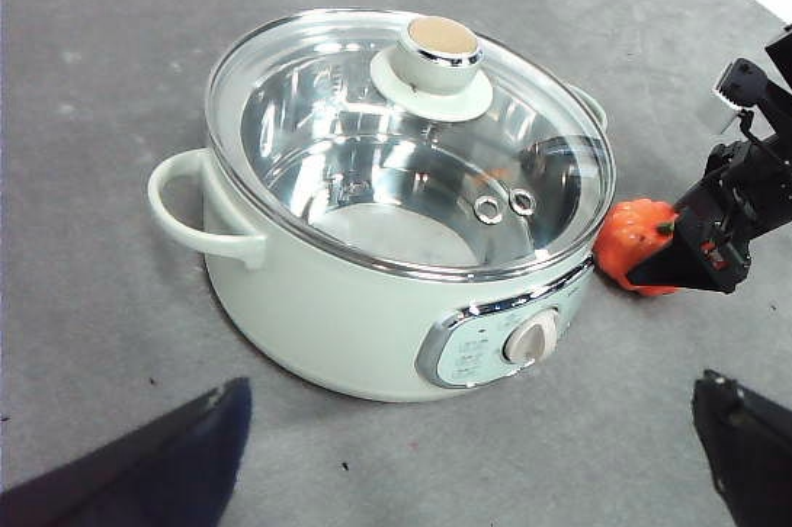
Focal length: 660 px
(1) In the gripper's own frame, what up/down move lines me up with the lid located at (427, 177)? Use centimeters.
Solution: 4.6 cm down
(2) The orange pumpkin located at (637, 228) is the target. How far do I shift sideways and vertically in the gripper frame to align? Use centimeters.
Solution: 12.4 cm to the right, 8.1 cm down
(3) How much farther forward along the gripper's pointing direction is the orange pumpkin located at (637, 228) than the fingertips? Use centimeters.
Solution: About 36.9 cm
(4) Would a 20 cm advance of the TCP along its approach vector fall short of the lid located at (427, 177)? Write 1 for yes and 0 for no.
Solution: 1
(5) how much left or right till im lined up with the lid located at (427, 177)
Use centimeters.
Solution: 3.7 cm to the left
